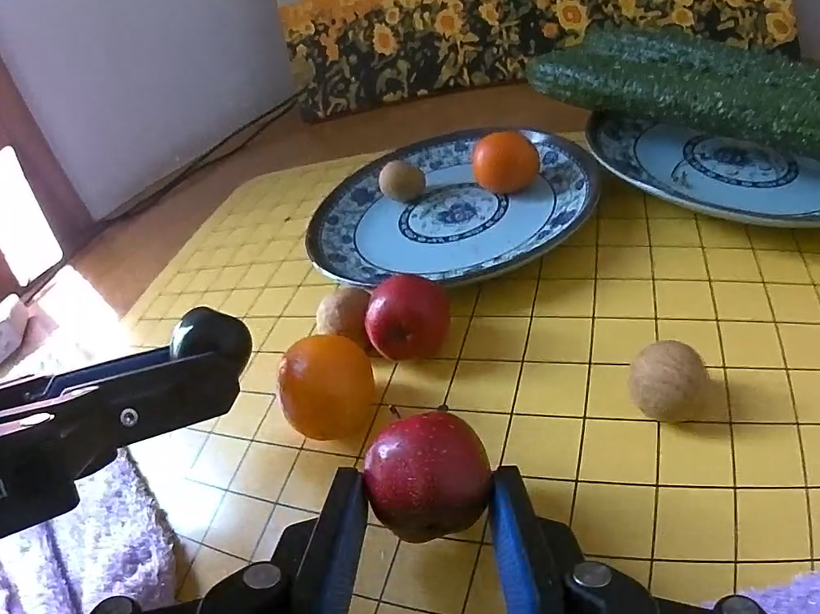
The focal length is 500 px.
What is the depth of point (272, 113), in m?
0.52
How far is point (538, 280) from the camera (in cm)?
20.0
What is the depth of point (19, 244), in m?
0.42
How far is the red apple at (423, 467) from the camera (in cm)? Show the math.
Real size ≈ 2.9 cm
Edges: (407, 417), (447, 535)
Apparent size = √((447 - 407)² + (535 - 417)²) = 125 px
Distance from the camera = focal length · real size / apparent size = 500 · 2.9 / 125 = 11.6 cm
